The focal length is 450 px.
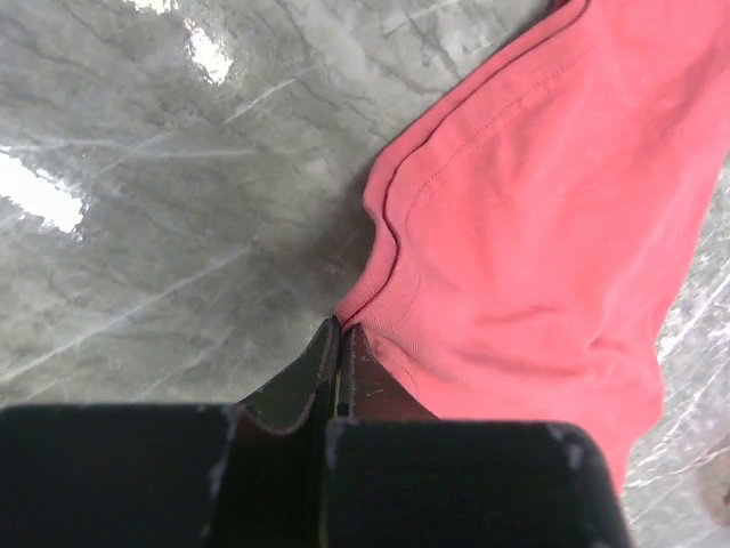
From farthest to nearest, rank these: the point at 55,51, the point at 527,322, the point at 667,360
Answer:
the point at 667,360, the point at 527,322, the point at 55,51

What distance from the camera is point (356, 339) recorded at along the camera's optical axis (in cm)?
12.1

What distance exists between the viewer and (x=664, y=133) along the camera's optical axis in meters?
0.240

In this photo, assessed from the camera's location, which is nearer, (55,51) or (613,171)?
(55,51)

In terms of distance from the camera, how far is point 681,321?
0.362 metres

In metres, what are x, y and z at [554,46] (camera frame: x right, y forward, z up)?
(0.086, 0.198, 0.103)

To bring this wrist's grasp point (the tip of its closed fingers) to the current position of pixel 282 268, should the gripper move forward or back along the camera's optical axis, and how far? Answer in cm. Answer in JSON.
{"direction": "forward", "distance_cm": 4.9}

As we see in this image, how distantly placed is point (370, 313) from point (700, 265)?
29.3 cm

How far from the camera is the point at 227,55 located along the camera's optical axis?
156 mm

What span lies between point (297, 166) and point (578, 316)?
189 millimetres

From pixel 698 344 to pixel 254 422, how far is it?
469mm

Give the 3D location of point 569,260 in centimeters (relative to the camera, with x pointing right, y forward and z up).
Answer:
(11.6, 25.1, 0.9)

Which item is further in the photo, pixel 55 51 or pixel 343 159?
pixel 343 159

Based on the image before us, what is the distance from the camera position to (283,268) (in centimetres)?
19.9

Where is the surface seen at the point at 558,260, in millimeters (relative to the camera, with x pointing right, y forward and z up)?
(109, 248, 9)

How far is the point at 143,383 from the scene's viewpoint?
0.194m

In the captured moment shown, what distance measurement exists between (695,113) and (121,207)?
28.8 centimetres

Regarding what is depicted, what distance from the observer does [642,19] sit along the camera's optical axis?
21.3 centimetres

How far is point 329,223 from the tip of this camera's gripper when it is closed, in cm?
6.5

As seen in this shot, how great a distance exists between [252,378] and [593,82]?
216mm

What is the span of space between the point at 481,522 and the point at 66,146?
171 mm

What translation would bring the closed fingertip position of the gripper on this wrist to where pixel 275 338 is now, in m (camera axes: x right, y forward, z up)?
(-0.036, 0.063, -0.012)

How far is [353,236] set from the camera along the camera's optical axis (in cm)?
20.6

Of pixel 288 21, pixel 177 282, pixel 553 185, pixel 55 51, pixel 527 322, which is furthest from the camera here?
pixel 527 322

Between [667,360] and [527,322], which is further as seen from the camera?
[667,360]

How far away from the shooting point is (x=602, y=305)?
267mm

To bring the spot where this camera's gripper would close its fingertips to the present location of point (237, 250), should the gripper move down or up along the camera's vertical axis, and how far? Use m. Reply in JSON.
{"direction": "up", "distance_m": 0.029}
